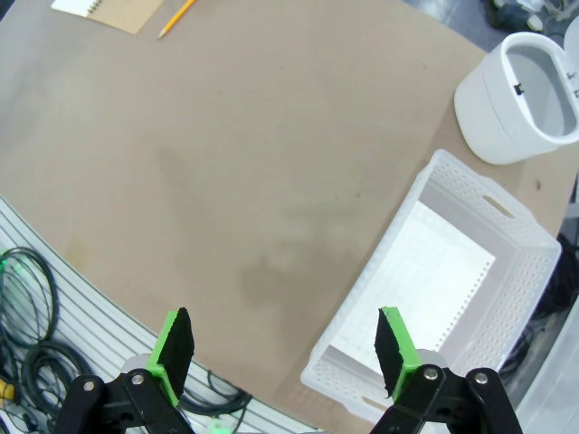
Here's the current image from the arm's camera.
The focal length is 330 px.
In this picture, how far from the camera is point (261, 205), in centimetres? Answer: about 40.1 centimetres
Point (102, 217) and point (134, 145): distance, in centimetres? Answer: about 11.0 centimetres
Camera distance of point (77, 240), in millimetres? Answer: about 412 millimetres
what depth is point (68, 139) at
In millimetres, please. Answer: about 417 millimetres
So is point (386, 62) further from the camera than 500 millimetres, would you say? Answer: no
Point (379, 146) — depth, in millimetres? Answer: about 396 millimetres
